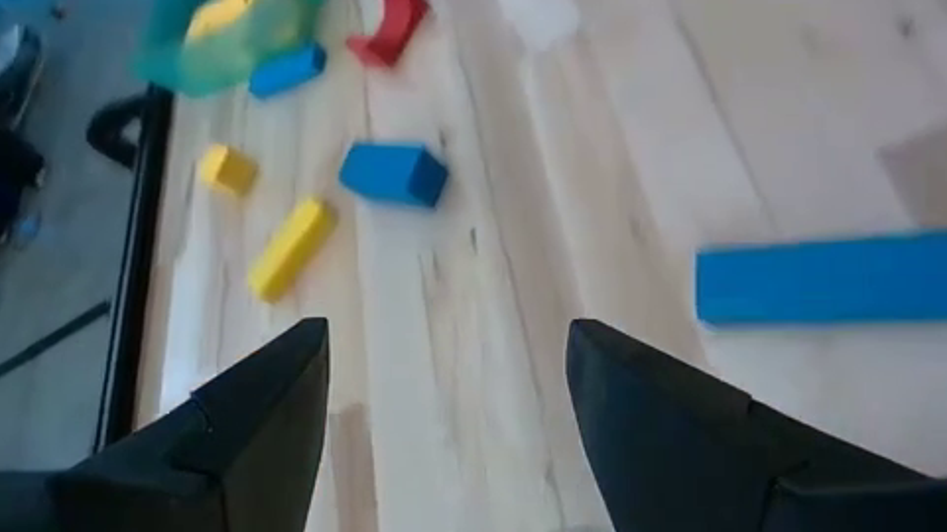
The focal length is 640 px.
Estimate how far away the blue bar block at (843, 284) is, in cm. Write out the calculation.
True size ≈ 3.0 cm
Opposite edges: (842, 241), (844, 322)
Size in pixels = √((844 - 842)² + (322 - 241)²) = 81 px
Distance = focal length · true size / size in pixels = 640 · 3.0 / 81 = 23.7 cm
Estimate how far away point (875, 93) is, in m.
0.261
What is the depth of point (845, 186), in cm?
25.5
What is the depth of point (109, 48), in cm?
330.8
